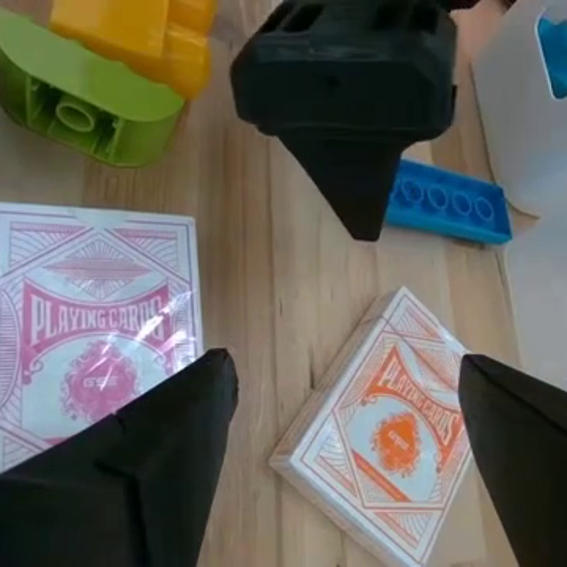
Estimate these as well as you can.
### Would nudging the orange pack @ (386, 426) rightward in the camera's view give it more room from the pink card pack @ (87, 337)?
yes

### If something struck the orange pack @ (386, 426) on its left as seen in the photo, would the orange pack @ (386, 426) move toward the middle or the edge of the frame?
the edge

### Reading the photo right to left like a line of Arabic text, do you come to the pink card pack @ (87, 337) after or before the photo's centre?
after

